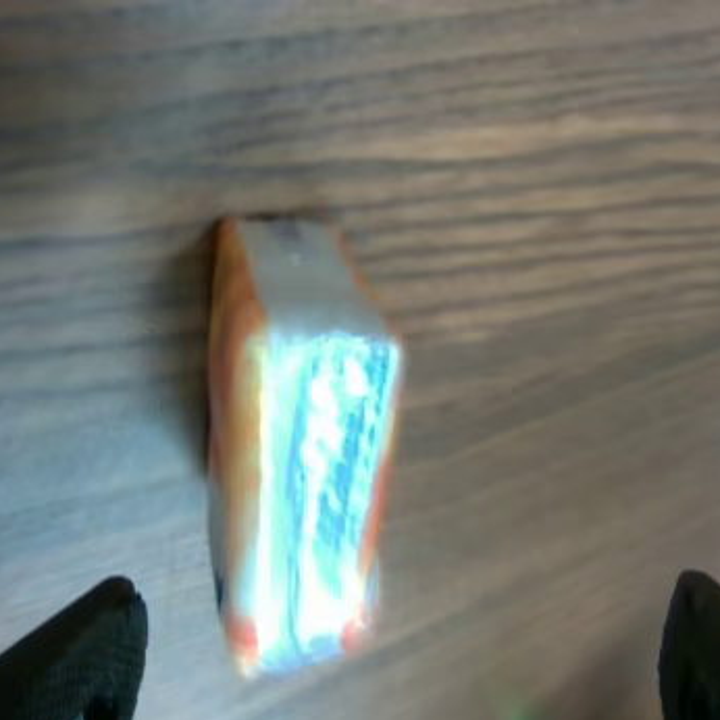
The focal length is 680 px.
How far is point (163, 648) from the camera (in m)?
0.181
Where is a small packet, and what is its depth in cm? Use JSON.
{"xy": [302, 342], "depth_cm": 9.6}
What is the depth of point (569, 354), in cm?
19.4
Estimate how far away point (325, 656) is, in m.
0.213
